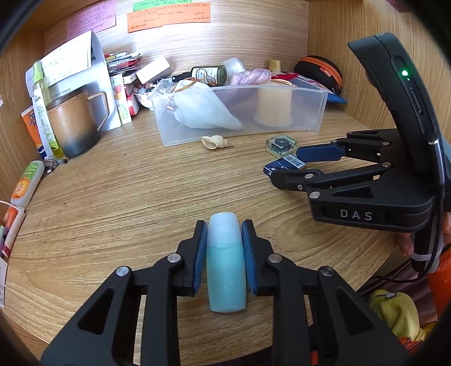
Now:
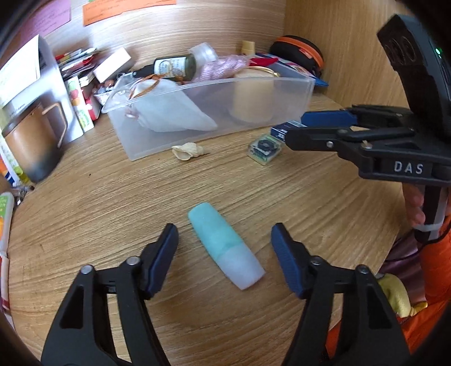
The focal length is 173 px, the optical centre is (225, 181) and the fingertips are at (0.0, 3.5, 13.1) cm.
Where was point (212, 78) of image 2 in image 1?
[240, 84]
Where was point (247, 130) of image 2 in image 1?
[268, 132]
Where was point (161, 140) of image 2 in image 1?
[193, 134]
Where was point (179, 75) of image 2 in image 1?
[212, 82]
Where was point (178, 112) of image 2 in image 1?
[210, 110]
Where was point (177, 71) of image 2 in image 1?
[211, 79]
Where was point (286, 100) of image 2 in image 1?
[304, 110]
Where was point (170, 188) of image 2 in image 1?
[196, 167]
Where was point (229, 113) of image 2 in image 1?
[253, 118]
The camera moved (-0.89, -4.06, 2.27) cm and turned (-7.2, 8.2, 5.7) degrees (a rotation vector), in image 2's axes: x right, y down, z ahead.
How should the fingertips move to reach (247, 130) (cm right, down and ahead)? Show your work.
In image 1: (268, 132)
Lens distortion: small
Corrected for the turn = (268, 132) rotated by (7.2, -8.2, -5.7) degrees = (238, 106)
Disparity in y = 106 - 130 = -24 px
Pixels from centre = 106 - 181 = -75 px
Depth = (focal length · move down - pixels from centre · move ahead) / disparity = (173 · (-4.06) - (-75) · 2.27) / (-24) = (-702.38 - (-170.25)) / (-24) = -532.13 / (-24) = 22.2 cm
Right of the camera ≈ 2.9 cm
Down from the camera ≈ -6.8 cm
From the fingertips = (right, down, depth) - fingertips = (2.9, -6.8, 22.2) - (0.0, 3.5, 13.1) = (2.9, -10.3, 9.1) cm
Between the fingers? no
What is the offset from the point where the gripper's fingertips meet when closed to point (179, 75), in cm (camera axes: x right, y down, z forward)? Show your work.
In image 1: (212, 82)
Lens distortion: too large to triangulate
Depth ≈ 18.5 cm
Right of the camera ≈ -5.9 cm
Down from the camera ≈ -13.6 cm
From the fingertips = (right, down, depth) - fingertips = (-5.9, -13.6, 18.5) - (0.0, 3.5, 13.1) = (-5.9, -17.1, 5.4) cm
Between the fingers? no
